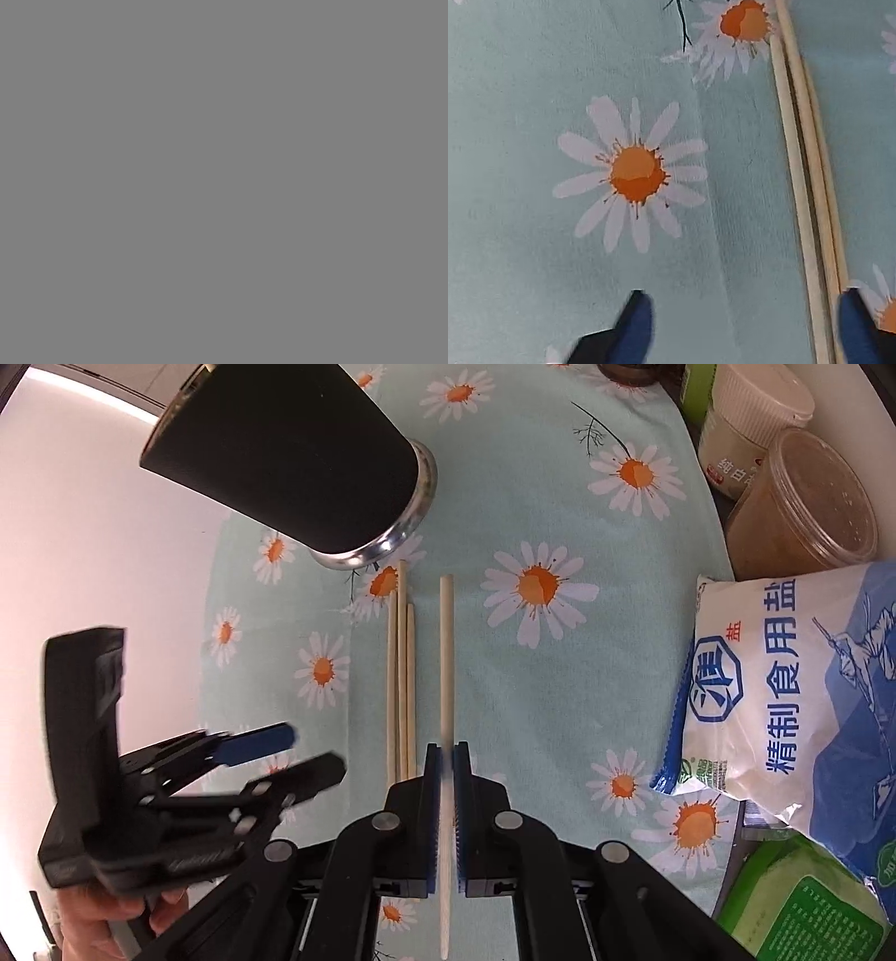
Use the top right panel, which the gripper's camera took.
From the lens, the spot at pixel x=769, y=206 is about 15.1 cm away.
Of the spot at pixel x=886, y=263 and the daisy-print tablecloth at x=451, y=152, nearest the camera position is the daisy-print tablecloth at x=451, y=152.
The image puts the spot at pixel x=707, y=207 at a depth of 14.7 cm.
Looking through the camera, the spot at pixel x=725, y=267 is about 14.6 cm away.
